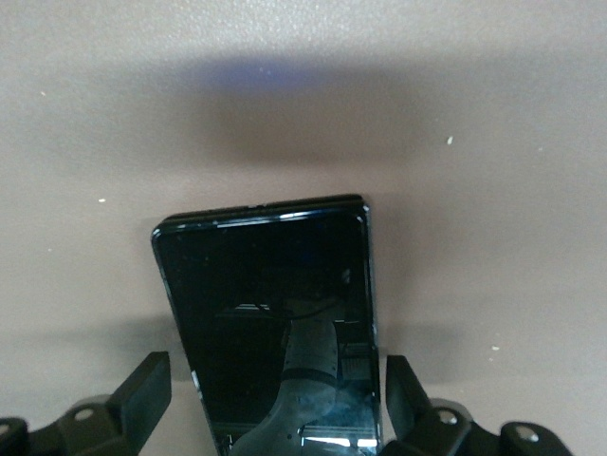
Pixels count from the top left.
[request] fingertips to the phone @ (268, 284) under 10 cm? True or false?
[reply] True.
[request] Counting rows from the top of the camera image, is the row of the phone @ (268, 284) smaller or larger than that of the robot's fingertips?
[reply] Smaller.
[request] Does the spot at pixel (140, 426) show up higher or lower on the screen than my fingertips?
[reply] Lower.
